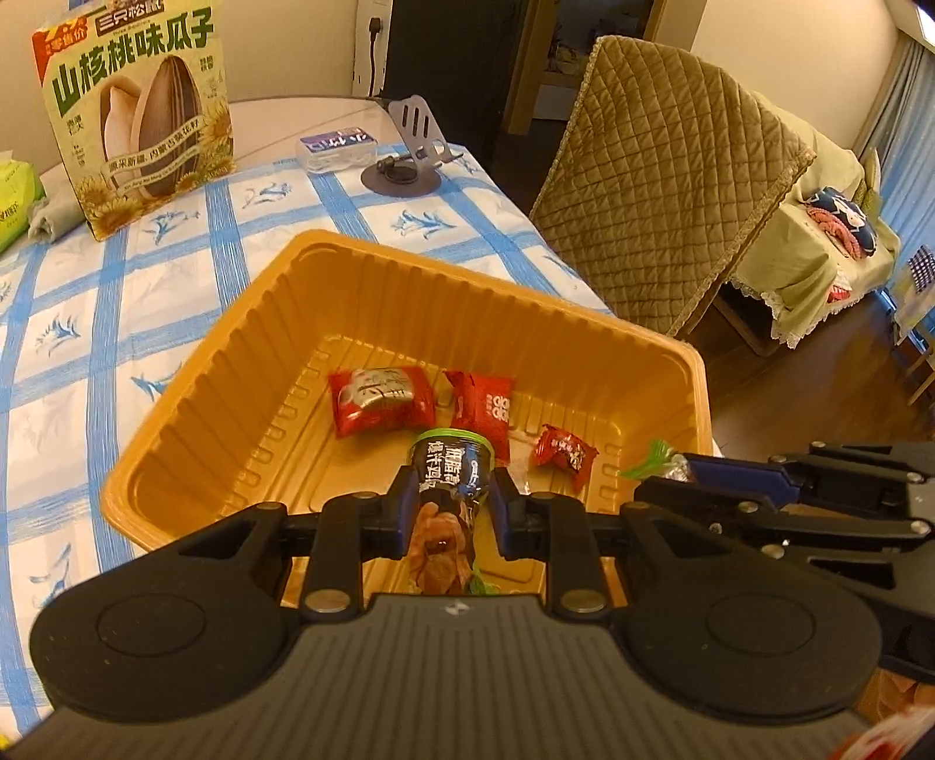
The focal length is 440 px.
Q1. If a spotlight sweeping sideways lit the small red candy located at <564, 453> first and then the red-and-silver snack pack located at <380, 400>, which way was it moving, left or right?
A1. Left.

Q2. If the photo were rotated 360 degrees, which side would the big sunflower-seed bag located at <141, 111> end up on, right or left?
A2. Left.

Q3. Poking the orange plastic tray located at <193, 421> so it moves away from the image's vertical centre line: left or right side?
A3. Right.

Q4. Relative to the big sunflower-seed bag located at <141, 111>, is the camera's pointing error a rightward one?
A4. Yes.

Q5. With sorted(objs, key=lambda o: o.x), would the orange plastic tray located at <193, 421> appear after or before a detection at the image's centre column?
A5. Before.

